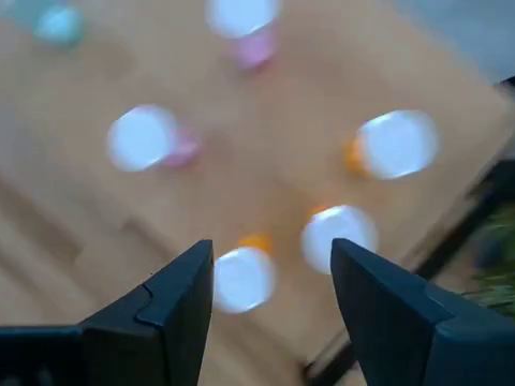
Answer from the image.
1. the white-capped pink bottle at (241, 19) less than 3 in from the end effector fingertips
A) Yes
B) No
B
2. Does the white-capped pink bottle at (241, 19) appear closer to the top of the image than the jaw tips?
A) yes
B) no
A
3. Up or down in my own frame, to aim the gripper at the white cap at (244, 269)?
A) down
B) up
A
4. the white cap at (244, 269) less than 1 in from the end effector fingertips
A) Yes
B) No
B
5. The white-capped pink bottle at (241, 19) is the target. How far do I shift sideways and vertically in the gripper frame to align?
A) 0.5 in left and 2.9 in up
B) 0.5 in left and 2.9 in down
A
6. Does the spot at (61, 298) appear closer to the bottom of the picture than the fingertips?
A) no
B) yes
B
